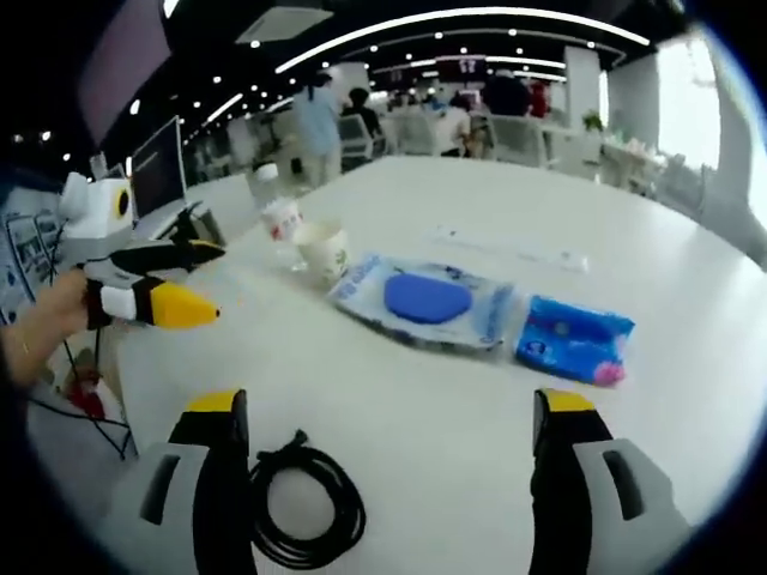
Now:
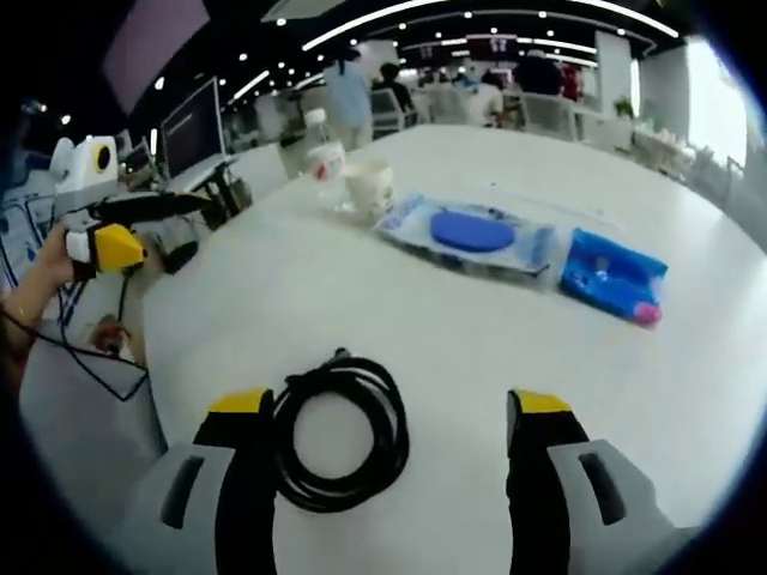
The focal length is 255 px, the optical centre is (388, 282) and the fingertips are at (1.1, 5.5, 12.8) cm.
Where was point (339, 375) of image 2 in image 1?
[300, 457]
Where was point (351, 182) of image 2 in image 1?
[303, 249]
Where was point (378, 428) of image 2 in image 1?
[338, 501]
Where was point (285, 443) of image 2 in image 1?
[261, 511]
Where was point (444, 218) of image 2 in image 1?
[398, 283]
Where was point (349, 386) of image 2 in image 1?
[309, 464]
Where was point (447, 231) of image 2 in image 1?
[401, 301]
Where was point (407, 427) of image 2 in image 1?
[364, 508]
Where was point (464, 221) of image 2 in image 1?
[419, 285]
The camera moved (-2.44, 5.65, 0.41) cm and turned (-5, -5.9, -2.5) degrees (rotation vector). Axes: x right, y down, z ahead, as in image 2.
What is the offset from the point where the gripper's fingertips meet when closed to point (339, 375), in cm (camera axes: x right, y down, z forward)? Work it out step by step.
Match in image 1: (300, 457)
Lens distortion: too large to triangulate
Depth ≈ 17.8 cm
Right of the camera ≈ -3.6 cm
Down from the camera ≈ 6.9 cm
From the fingertips = (right, down, depth) - fingertips = (-3.6, 6.9, 17.8) - (1.1, 5.5, 12.8) = (-4.7, 1.4, 5.0) cm
Would the fingertips close on that exact spot? no
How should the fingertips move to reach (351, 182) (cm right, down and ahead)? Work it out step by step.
Match in image 1: (303, 249)
Lens distortion: too large to triangulate
Depth ≈ 30.9 cm
Right of the camera ≈ -4.8 cm
Down from the camera ≈ -13.0 cm
From the fingertips = (right, down, depth) - fingertips = (-4.8, -13.0, 30.9) - (1.1, 5.5, 12.8) = (-5.9, -18.5, 18.1) cm
Would the fingertips close on that exact spot? no
